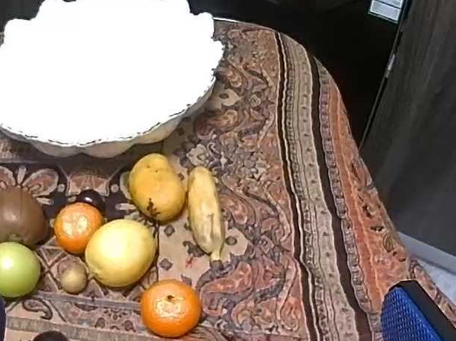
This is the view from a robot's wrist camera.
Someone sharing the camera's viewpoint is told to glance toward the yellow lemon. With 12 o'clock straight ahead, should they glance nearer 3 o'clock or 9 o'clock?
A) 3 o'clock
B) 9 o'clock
B
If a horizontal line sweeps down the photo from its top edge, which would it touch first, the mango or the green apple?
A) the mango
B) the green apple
A
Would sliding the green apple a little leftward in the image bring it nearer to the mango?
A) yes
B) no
B
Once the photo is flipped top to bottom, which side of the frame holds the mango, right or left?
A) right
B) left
B
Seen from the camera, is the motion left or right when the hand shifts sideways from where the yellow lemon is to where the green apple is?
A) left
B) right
A
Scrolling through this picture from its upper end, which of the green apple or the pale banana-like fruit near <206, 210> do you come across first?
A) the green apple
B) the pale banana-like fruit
B
